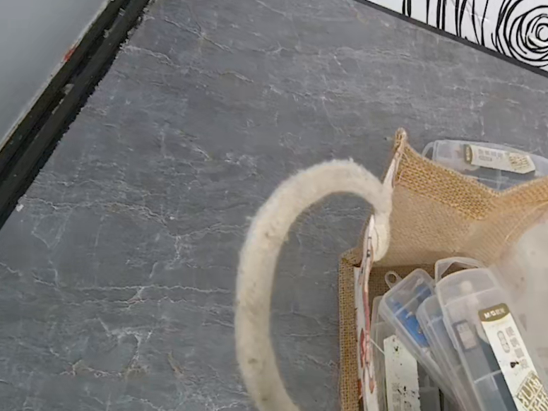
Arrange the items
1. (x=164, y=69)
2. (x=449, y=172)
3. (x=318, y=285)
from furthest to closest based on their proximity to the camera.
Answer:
(x=164, y=69) → (x=318, y=285) → (x=449, y=172)

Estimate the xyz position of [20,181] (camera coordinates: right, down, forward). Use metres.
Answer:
(-0.180, -0.012, 0.432)

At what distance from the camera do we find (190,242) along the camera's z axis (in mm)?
389

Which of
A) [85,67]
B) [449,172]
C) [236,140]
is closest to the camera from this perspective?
[449,172]

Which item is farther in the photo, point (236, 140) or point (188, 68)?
point (188, 68)

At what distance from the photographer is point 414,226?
0.294 m

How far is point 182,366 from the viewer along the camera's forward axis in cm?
34.2

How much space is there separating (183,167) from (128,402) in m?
0.173

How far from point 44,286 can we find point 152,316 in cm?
7.1

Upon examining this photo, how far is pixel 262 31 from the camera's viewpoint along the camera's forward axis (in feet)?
1.652

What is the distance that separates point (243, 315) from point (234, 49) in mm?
393

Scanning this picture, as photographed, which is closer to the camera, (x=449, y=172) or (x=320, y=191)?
(x=320, y=191)

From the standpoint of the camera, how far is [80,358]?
0.346 meters

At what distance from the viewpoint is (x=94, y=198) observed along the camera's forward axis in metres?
0.406

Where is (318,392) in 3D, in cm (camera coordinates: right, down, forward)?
(3.2, 12.5, 32.9)

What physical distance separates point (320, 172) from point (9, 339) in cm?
28.2

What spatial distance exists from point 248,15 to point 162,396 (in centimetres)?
34.5

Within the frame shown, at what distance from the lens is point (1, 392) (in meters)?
0.337

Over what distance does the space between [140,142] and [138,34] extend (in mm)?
111

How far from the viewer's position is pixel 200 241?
1.277 feet

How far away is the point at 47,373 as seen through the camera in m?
0.342

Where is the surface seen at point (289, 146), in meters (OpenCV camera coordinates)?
(0.018, -0.046, 0.436)

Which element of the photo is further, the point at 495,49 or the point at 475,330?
the point at 495,49
